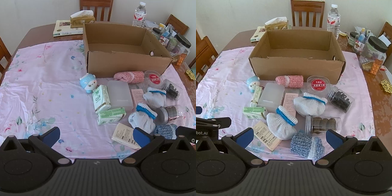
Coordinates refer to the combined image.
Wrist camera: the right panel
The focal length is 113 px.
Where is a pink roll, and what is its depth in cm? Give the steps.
Pixel: (289, 81)
Edge pixels: (275, 80), (303, 82)
Size in pixels = √((303 − 275)² + (82 − 80)²) = 28 px
Actual size ≈ 8.3 cm
Depth = focal length × actual size ÷ size in pixels = 113 × 8.3 ÷ 28 = 33.5 cm
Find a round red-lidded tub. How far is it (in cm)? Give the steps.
Pixel: (319, 85)
Edge pixels: (307, 84), (331, 88)
Size in pixels = √((331 − 307)² + (88 − 84)²) = 24 px
Actual size ≈ 7.3 cm
Depth = focal length × actual size ÷ size in pixels = 113 × 7.3 ÷ 24 = 34.4 cm
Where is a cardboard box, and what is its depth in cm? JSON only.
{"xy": [297, 67], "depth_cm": 32.3}
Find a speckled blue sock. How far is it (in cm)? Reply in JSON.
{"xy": [306, 145], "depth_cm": 23.7}
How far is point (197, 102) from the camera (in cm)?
37.3
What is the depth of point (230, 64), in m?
0.470
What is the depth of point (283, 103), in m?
0.315
